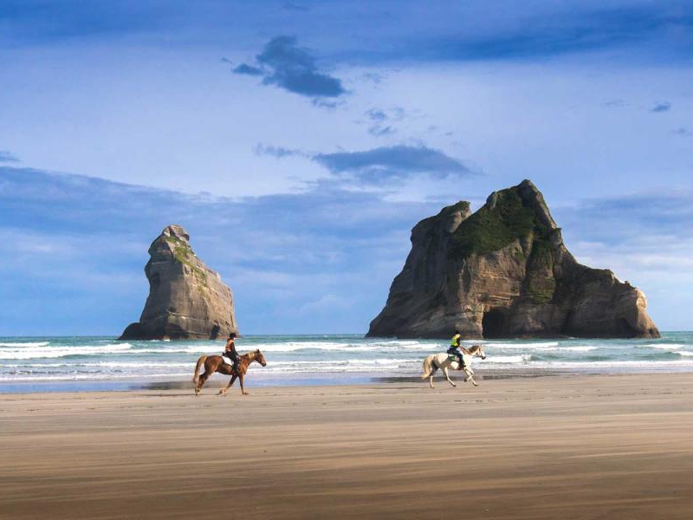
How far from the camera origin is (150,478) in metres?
6.29

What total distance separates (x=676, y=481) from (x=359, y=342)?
212ft

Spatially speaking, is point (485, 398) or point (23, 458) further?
point (485, 398)

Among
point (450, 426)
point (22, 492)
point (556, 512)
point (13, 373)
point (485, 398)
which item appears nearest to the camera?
point (556, 512)

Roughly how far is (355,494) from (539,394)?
554 inches

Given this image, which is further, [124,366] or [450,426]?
[124,366]

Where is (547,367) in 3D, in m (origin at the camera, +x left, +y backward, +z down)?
(-9.40, -35.94, 5.00)

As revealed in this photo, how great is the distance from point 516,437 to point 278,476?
3673 millimetres

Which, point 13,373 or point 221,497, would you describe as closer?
point 221,497

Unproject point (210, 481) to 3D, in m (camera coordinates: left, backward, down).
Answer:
(1.09, -6.10, 1.76)

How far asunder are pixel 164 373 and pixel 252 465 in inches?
1013

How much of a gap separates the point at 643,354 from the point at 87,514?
46593 millimetres

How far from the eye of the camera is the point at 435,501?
520cm

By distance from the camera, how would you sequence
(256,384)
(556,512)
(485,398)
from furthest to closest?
(256,384)
(485,398)
(556,512)

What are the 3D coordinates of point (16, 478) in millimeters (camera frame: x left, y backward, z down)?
(2766, -6385, 1832)

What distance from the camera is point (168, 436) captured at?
9.92 metres

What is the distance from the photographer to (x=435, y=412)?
529 inches

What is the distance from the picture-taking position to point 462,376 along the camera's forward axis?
97.4ft

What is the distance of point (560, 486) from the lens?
5.63m

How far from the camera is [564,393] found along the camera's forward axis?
19200 millimetres

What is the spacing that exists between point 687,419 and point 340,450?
5.85 meters

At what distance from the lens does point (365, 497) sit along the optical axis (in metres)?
5.35

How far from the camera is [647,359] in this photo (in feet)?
137
